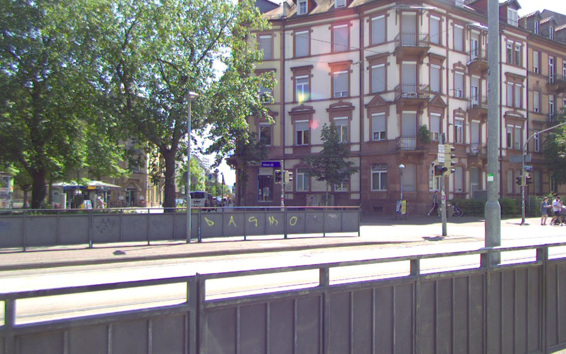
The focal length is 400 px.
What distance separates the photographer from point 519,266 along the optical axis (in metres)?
8.10

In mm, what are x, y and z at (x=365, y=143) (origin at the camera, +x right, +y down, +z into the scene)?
(6464, -2548, 31461)

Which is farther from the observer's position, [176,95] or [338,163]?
[338,163]

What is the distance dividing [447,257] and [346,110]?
2403 centimetres

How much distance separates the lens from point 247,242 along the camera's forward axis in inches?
430

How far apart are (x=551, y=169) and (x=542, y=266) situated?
31.4m

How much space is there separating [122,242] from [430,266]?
8.01 metres

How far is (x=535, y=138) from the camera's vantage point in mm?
37959

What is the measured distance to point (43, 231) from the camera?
9.99m

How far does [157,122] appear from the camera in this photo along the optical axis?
20785 mm

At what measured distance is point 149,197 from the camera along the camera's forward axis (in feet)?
238

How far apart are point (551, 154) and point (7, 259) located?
3813 cm

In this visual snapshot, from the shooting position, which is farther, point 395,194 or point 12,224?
point 395,194

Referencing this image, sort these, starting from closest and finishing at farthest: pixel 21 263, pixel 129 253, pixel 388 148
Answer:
pixel 21 263 → pixel 129 253 → pixel 388 148

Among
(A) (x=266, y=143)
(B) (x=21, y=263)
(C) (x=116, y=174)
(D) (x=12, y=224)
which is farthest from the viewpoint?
(C) (x=116, y=174)

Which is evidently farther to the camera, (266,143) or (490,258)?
(266,143)

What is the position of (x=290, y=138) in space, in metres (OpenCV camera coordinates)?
(0.68, -3.12, 34.26)

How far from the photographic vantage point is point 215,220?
12.0 meters

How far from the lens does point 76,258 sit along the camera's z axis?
28.2 ft

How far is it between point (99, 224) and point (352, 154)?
79.1 ft

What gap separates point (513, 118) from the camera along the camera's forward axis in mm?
35764

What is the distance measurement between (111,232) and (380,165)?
2360 cm

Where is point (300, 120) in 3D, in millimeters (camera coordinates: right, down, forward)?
(1529, -4515, 34079)
